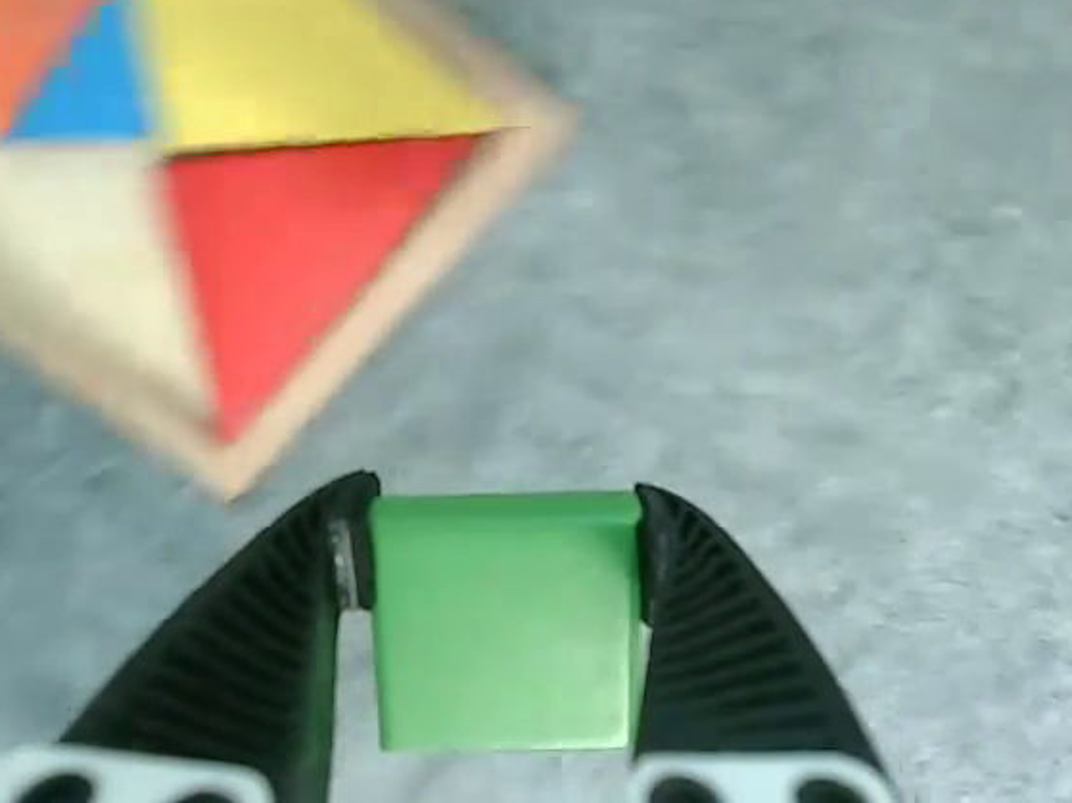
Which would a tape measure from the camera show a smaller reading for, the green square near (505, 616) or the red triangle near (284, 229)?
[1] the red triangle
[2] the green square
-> [2]
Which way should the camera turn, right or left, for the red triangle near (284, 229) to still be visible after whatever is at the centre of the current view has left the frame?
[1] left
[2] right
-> [1]
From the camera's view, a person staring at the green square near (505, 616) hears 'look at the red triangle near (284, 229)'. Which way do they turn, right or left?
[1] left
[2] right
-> [1]
